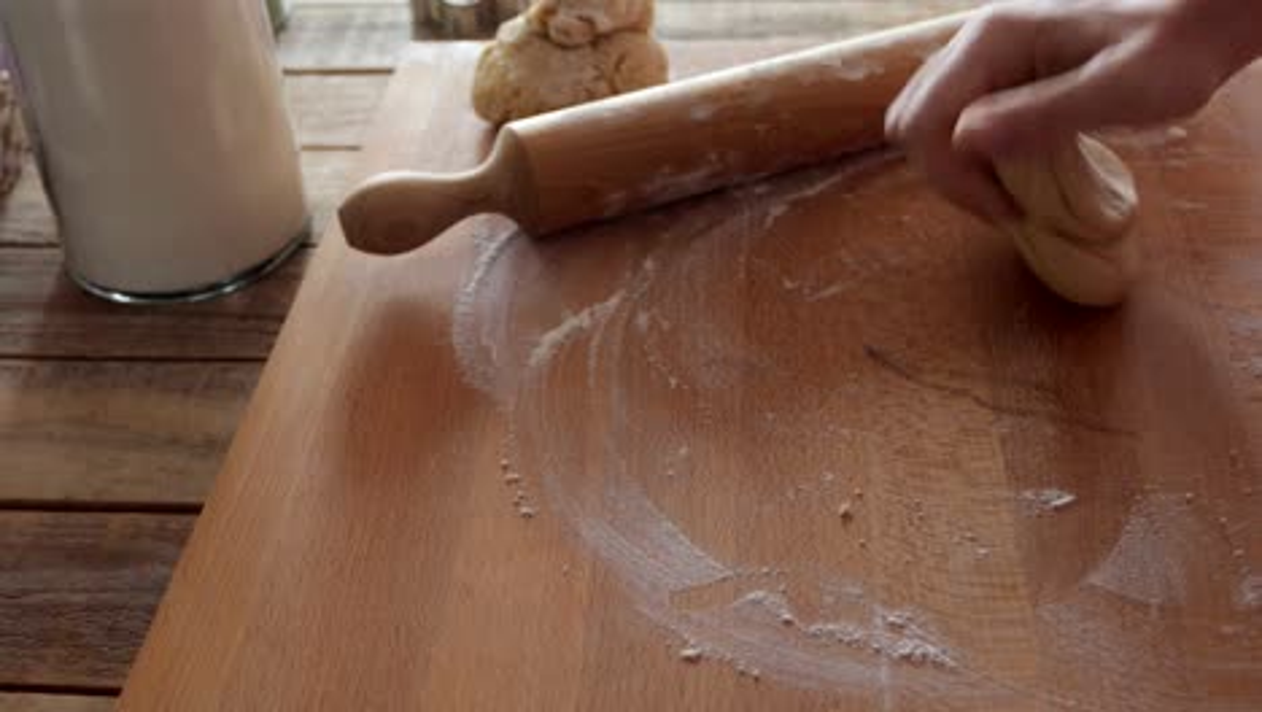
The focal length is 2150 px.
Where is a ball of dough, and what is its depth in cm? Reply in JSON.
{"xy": [559, 71], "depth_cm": 114.7}
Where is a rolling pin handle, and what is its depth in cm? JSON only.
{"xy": [422, 203], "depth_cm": 107.1}
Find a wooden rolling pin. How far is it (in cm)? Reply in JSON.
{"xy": [659, 144], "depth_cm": 108.9}
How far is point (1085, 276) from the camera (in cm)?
102.0
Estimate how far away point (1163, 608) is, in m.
0.903
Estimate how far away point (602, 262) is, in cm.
108.4
